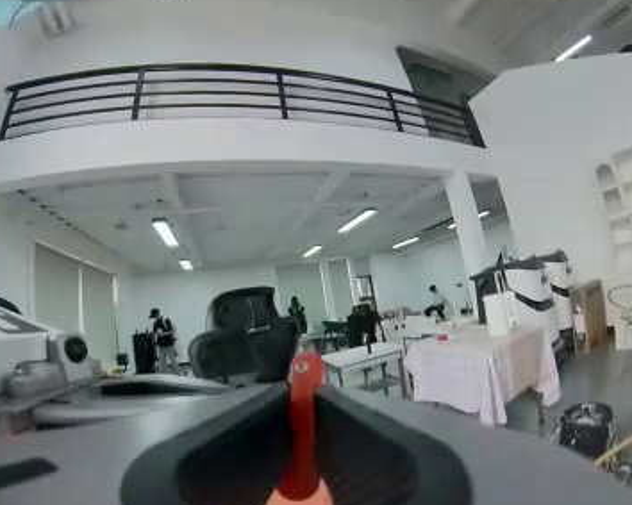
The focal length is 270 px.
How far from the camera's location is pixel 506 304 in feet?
4.499

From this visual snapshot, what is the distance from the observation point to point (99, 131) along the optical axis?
6.018 ft

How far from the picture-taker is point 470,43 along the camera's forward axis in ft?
13.756

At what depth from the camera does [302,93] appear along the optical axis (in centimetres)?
278.7

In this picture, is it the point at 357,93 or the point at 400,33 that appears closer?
the point at 357,93

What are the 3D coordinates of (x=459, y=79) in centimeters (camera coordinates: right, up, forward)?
(326.4, 394.5, 514.0)

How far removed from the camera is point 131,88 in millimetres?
2125

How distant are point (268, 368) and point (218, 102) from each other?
255.1 centimetres

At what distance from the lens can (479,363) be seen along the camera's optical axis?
3.691ft

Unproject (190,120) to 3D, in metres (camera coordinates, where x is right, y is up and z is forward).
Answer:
(-1.098, 1.165, 2.112)

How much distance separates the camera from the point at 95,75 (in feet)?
6.466

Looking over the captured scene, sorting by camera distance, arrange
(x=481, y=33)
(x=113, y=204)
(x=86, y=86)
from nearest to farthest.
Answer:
(x=86, y=86) → (x=113, y=204) → (x=481, y=33)

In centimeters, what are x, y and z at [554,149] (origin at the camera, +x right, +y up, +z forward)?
(279.8, 122.9, 247.1)

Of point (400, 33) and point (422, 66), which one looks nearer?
point (400, 33)

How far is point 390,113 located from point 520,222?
86.35 inches

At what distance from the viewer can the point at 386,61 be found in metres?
3.358

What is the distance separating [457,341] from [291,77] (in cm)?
304.0

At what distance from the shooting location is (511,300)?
1.416 metres

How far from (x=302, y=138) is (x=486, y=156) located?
8.785 feet

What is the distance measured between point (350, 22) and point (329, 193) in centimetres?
257.9

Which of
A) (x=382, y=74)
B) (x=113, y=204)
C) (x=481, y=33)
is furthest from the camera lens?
(x=481, y=33)

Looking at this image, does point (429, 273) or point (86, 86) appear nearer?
point (86, 86)

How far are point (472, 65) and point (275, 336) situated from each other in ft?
19.197
